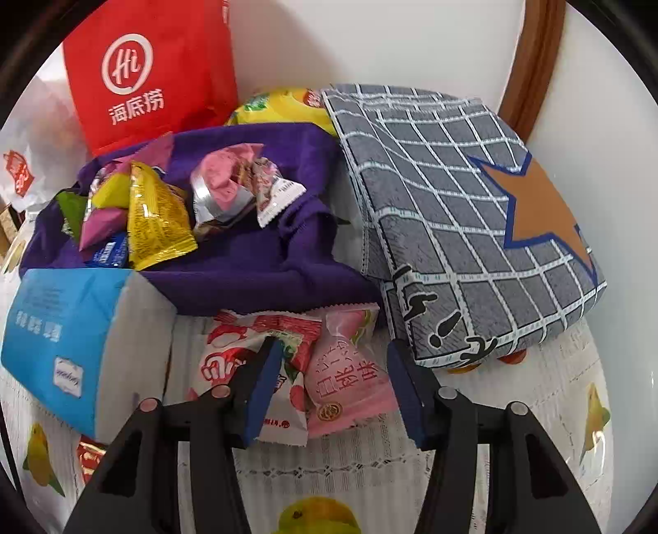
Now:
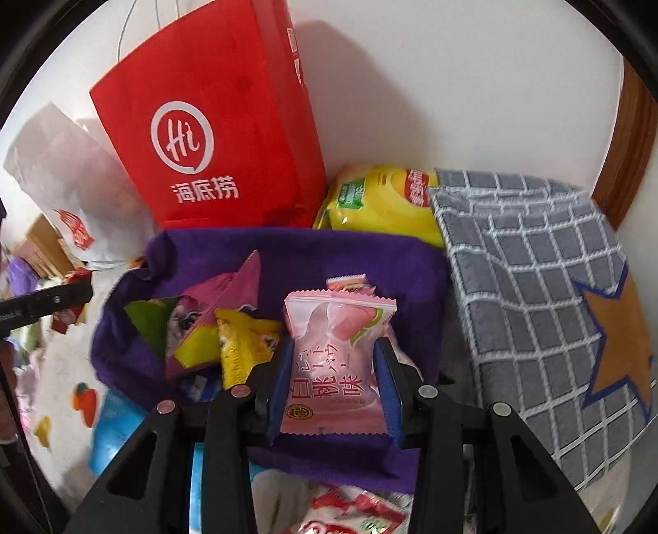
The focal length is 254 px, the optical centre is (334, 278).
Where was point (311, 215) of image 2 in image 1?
[221, 120]
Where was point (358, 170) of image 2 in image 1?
[265, 90]
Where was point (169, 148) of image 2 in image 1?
[114, 74]
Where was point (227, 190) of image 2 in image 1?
[155, 102]
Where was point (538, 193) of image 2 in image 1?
[428, 98]
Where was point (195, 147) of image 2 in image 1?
[136, 68]
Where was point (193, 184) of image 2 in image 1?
[128, 103]
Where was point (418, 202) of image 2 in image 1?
[314, 105]
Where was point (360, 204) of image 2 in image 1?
[263, 107]
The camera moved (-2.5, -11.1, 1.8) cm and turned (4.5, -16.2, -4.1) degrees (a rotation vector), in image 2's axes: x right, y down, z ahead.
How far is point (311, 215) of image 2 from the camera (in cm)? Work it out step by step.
Match in image 1: (221, 120)
Lens distortion: too large to triangulate
Depth ≈ 26.1 cm
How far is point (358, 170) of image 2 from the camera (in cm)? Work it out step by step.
Match in image 1: (265, 90)
Lens distortion: too large to triangulate
Depth ≈ 28.4 cm
